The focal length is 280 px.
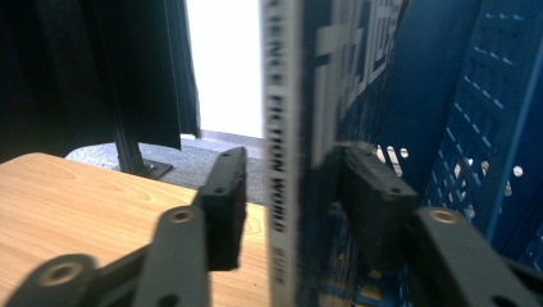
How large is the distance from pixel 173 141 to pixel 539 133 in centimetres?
151.6

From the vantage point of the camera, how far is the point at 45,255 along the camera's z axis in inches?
11.75

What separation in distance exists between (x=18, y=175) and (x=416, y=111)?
1.828 ft

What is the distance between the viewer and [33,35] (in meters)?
1.105

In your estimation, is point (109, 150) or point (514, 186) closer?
point (514, 186)

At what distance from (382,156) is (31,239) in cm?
39.1

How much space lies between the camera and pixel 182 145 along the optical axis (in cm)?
190.8

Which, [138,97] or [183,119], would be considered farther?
[183,119]

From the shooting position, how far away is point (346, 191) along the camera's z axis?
0.291 feet

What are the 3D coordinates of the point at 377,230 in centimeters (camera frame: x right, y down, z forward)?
(2.8, 2.1, 7.4)

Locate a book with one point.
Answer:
(301, 96)

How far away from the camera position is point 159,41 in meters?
1.290

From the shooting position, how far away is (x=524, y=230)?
0.220 metres

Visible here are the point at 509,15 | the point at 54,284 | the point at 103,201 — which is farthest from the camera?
the point at 103,201

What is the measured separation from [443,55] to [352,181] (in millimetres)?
162

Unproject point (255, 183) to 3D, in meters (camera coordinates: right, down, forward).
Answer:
(-0.085, 0.168, 1.534)

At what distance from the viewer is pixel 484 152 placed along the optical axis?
136mm

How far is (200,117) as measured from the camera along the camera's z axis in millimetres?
1963
